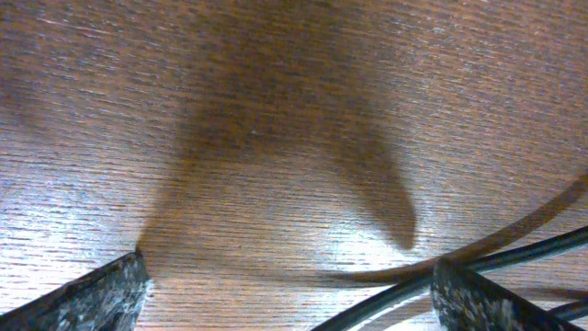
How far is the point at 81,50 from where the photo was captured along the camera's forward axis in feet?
0.243

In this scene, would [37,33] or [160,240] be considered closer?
[37,33]

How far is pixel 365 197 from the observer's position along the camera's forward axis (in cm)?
9.6

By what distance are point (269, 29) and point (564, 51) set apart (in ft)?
0.280

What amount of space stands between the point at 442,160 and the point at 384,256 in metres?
0.039

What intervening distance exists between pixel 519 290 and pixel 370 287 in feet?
0.203

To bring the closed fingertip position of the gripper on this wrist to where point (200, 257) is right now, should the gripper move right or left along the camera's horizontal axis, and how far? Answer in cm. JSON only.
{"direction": "left", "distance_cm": 3.0}

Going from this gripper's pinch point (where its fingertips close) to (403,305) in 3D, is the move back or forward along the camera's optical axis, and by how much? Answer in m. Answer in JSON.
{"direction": "forward", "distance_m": 0.019}

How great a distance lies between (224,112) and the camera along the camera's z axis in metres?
0.083

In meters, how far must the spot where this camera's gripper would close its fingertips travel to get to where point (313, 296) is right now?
0.020

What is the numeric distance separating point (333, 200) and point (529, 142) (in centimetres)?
6.6

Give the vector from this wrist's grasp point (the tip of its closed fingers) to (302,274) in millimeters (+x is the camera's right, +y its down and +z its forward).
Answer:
(4, 4, 9)

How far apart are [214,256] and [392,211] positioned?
6.1cm

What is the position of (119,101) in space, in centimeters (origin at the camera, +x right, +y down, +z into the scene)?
(-4.7, -1.7, 7.9)

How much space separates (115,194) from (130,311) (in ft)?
0.111

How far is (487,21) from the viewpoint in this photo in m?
0.081

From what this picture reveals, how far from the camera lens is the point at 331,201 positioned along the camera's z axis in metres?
0.096

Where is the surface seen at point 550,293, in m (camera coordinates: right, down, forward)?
(0.103, 0.051, 0.119)

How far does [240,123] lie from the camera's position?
0.084 metres

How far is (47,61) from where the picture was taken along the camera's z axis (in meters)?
0.074

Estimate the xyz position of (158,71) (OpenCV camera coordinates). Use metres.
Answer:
(-0.036, -0.025, 0.078)

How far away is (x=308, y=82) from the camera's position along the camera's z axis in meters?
0.082

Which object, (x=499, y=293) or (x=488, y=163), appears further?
(x=488, y=163)

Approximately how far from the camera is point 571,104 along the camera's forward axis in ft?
0.301
